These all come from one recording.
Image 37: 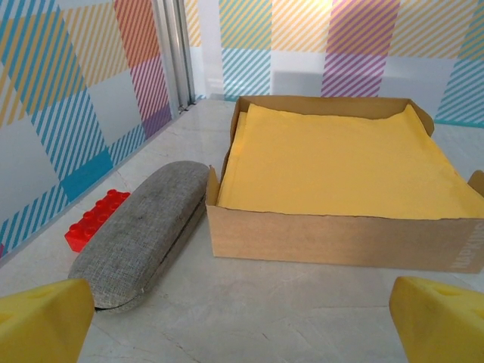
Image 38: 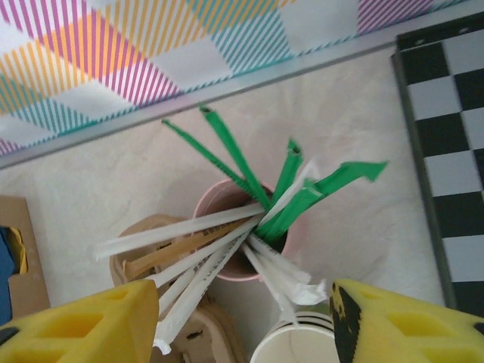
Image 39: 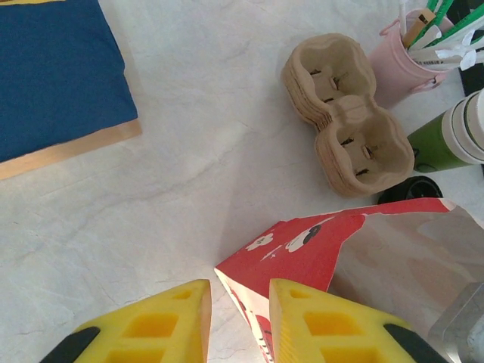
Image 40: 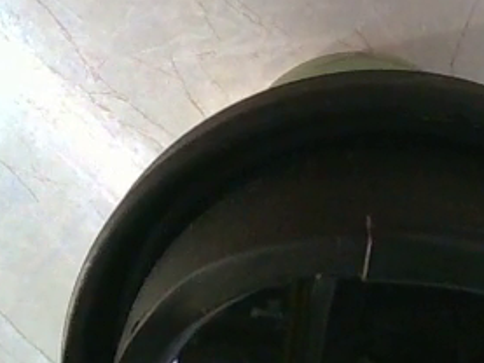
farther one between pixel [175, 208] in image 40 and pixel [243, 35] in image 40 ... Pixel [243, 35] in image 40
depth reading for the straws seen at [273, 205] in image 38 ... 0.268 m
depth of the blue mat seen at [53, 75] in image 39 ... 0.355 m
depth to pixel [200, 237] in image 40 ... 0.085 m
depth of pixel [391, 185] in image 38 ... 0.337 m
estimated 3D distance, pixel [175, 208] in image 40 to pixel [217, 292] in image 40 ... 0.019 m
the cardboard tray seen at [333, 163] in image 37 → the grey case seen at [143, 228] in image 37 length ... 0.188 m
